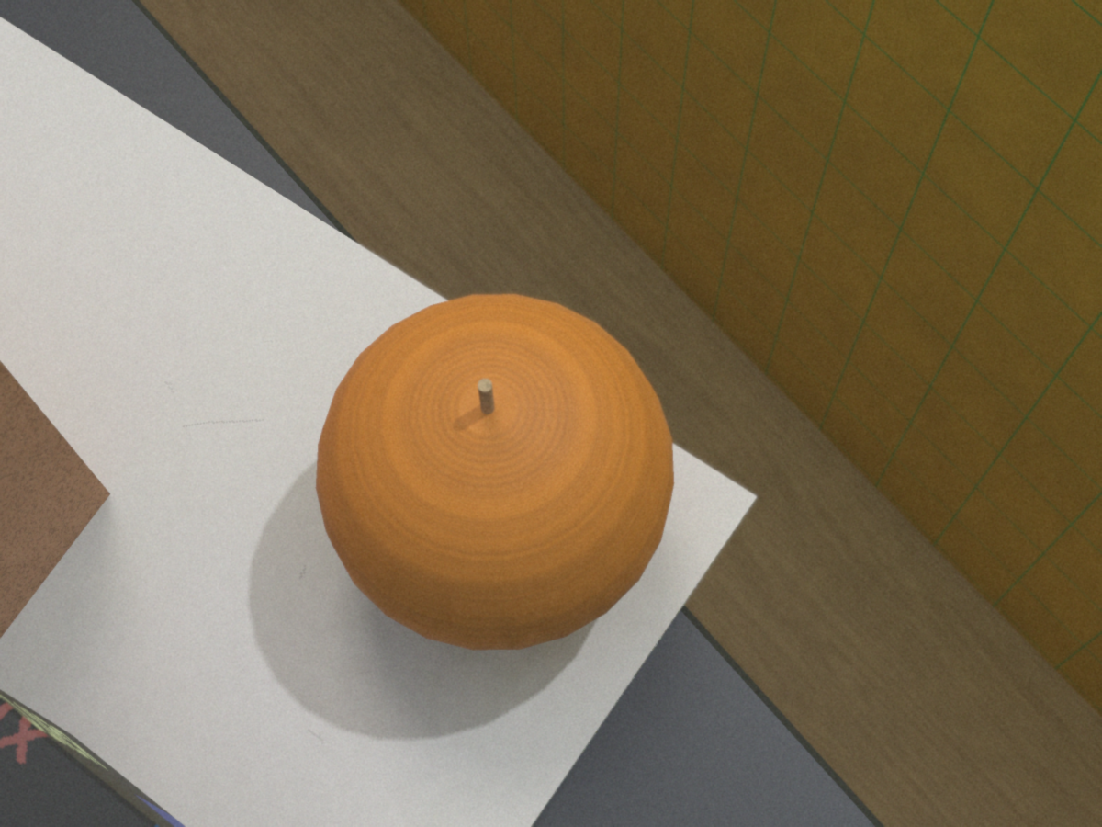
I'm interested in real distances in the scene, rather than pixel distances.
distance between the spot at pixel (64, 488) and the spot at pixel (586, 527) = 11.5 cm
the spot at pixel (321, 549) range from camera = 33.0 cm
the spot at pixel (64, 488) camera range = 31.5 cm
